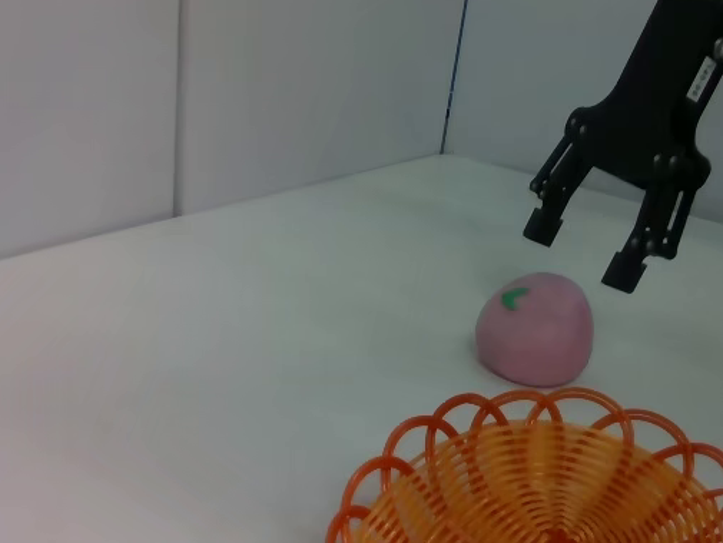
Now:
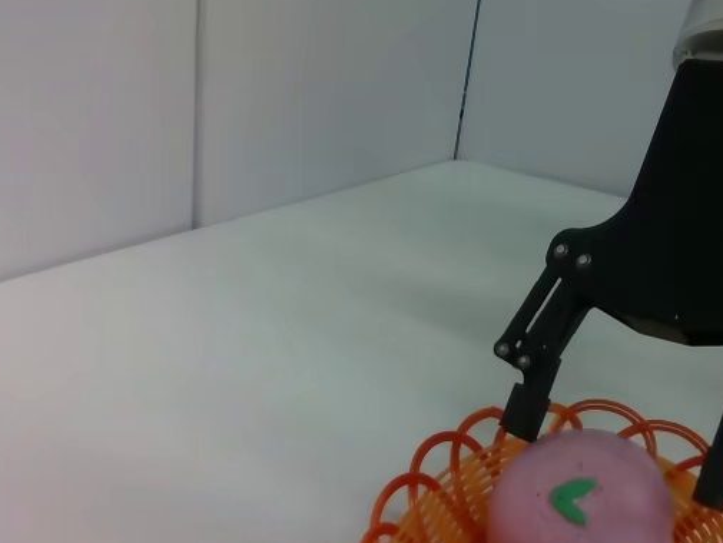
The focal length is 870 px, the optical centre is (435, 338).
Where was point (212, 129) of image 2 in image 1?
[195, 115]
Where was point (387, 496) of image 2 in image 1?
[359, 479]
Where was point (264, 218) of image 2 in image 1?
[247, 207]
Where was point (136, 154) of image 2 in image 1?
[117, 138]
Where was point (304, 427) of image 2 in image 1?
[280, 413]
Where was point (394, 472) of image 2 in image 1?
[367, 457]
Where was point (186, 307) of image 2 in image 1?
[164, 292]
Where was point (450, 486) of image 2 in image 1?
[424, 471]
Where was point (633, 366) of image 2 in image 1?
[614, 359]
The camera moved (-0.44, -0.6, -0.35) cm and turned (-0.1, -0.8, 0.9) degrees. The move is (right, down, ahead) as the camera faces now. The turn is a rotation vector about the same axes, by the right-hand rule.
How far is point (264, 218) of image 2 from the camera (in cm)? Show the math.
Match in image 1: (247, 207)
Lens distortion: small
Without the rotation = (247, 207) rotated by (0.1, 0.8, -0.9) degrees = (258, 209)
Shift in y = 209 − 218 = -9 px, too small to triangulate
Depth by eye ≈ 65.2 cm
